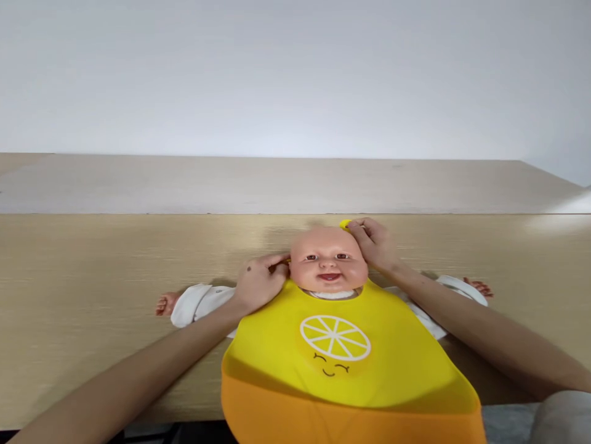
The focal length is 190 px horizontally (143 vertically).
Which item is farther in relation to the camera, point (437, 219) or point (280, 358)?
point (437, 219)

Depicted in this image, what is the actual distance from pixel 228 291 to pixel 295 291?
4.17 inches

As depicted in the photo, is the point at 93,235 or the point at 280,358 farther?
the point at 93,235

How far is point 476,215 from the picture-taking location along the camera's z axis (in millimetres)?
511

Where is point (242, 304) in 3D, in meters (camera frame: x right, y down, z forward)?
(-0.069, 0.139, 0.243)

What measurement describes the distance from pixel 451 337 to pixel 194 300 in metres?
0.369

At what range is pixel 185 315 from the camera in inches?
9.92

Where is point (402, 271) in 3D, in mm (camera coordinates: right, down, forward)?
(150, 91, 276)

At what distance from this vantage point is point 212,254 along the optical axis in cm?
36.5

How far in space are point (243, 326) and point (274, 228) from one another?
255 mm

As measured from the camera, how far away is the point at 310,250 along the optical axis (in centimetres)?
25.6

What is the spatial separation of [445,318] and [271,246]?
0.982ft

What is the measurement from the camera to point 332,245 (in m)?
0.259

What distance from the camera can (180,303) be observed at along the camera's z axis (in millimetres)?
256

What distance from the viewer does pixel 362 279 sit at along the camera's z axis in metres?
0.249

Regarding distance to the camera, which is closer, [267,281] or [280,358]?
[280,358]

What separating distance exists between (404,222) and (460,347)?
0.989 ft

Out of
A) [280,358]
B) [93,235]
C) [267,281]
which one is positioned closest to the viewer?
[280,358]

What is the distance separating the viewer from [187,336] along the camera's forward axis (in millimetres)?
211

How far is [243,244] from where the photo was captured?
0.391 metres

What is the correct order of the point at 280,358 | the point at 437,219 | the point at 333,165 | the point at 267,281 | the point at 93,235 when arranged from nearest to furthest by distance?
1. the point at 280,358
2. the point at 267,281
3. the point at 93,235
4. the point at 437,219
5. the point at 333,165

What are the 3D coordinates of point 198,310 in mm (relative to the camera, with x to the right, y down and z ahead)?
(-134, 159, 256)

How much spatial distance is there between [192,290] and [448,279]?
40.8 cm
